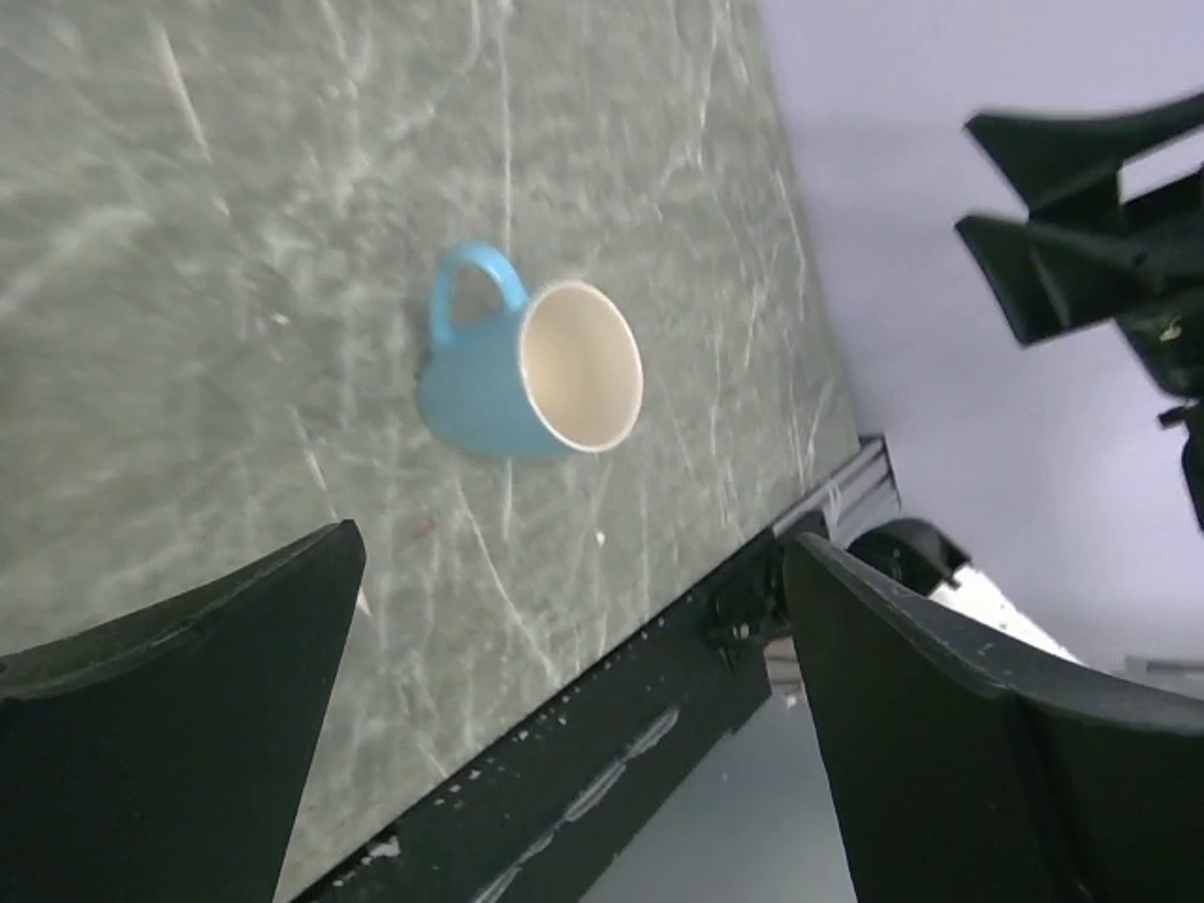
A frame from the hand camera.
estimated width of the light blue mug: 11.3 cm
the light blue mug range from camera: 39.9 cm
